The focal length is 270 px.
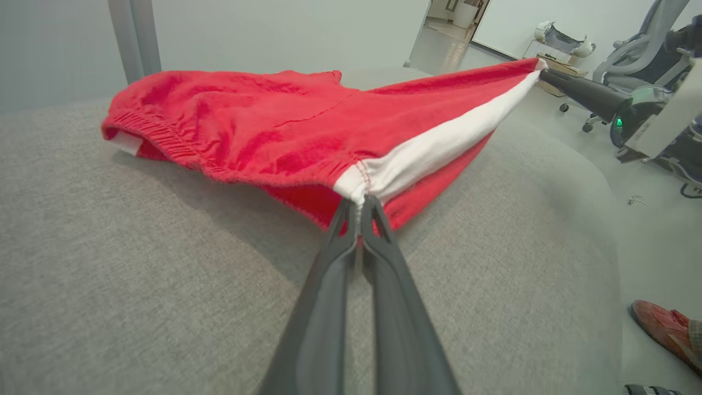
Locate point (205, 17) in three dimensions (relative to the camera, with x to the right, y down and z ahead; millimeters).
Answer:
(-294, -347, 529)

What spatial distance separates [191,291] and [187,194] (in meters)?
0.067

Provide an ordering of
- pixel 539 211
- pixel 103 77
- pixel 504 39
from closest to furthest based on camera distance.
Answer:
pixel 539 211, pixel 103 77, pixel 504 39

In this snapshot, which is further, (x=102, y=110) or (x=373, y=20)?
(x=373, y=20)

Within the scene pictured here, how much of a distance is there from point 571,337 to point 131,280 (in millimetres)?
263

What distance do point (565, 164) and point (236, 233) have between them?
18.07 inches

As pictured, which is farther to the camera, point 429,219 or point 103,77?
point 103,77

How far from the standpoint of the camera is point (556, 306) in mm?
188

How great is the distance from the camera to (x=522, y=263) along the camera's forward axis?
20.8 cm

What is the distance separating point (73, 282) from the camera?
11.6 centimetres

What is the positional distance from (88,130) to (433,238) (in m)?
0.273

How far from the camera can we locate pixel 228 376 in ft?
0.351

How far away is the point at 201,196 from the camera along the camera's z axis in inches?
6.65

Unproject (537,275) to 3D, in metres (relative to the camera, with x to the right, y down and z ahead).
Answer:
(0.144, 0.067, 0.204)

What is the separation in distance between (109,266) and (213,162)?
0.076 meters

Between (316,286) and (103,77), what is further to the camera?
(103,77)

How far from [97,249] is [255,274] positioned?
7.9cm

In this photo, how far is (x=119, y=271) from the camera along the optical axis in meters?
0.124

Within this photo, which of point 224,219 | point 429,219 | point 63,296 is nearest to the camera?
point 63,296

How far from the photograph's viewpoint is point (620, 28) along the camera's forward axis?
2697mm

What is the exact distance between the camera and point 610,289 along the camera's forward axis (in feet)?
0.736

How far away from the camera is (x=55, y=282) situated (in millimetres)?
113

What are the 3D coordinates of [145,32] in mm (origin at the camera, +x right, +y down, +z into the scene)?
(-373, -286, 470)
